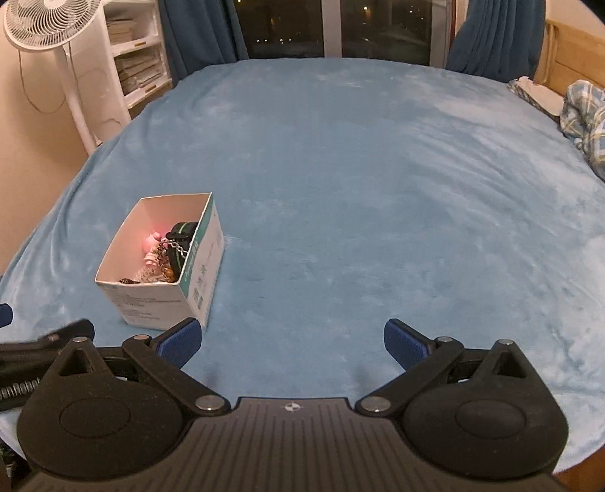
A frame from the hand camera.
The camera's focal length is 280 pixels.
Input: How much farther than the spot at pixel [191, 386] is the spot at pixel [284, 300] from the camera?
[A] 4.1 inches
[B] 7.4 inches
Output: B
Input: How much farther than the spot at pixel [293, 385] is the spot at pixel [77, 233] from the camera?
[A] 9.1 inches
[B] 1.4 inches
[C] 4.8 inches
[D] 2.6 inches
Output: C
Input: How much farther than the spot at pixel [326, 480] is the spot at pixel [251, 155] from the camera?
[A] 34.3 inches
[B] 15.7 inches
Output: B
